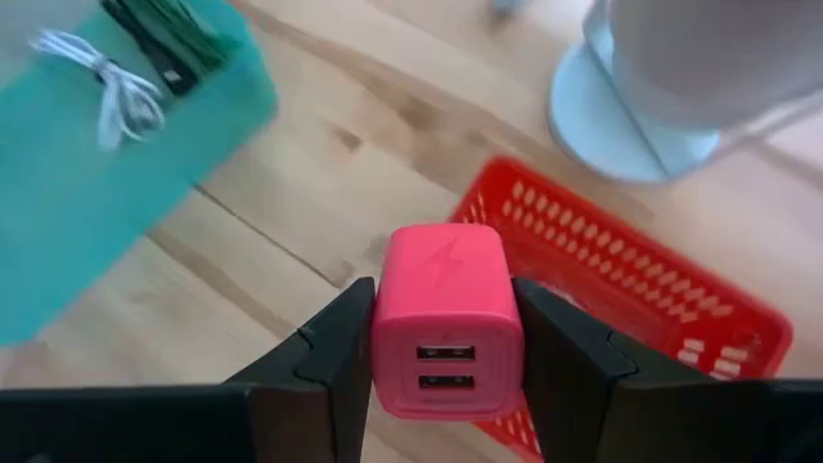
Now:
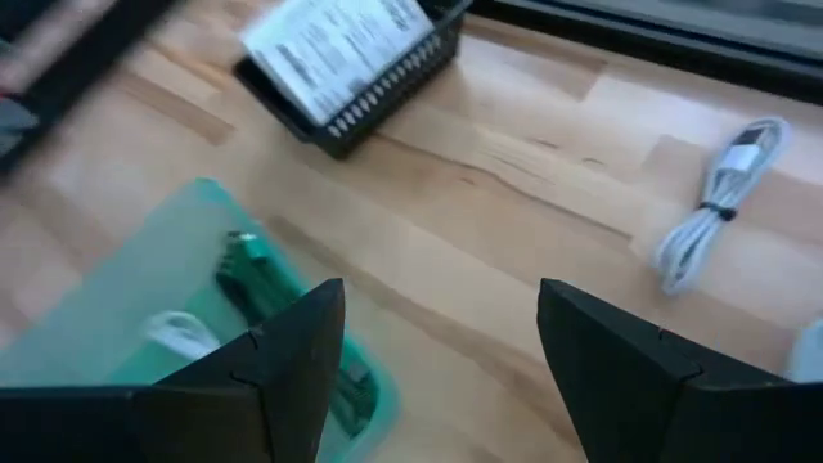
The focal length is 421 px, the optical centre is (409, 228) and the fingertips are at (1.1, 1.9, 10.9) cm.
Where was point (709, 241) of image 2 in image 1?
out of view
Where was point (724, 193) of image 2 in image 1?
out of view
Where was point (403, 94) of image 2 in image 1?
out of view
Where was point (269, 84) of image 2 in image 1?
out of view
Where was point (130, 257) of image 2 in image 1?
out of view
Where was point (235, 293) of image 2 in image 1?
[129, 20]
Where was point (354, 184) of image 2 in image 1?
out of view
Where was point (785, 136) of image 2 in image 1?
out of view
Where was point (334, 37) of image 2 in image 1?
out of view
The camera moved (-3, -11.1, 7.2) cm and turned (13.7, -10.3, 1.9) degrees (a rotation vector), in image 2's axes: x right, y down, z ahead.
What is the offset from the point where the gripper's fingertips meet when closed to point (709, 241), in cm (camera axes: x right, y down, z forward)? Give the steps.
Same point in image 1: out of view, so can't triangulate
Estimated depth ≈ 21.9 cm
Right of the camera ≈ 15.8 cm
Down from the camera ≈ 0.7 cm
From the fingertips = (right, down, depth) − fingertips = (15.8, 0.7, 21.9) − (1.1, 1.9, 10.9) = (14.7, -1.2, 11.0) cm
If I closed now, would that point be between the fingertips? no
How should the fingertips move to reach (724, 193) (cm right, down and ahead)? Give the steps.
Same point in image 1: out of view, so can't triangulate
Estimated depth ≈ 22.7 cm
Right of the camera ≈ 17.2 cm
Down from the camera ≈ -1.9 cm
From the fingertips = (right, down, depth) − fingertips = (17.2, -1.9, 22.7) − (1.1, 1.9, 10.9) = (16.1, -3.8, 11.8) cm
If I closed now, would that point be between the fingertips? no
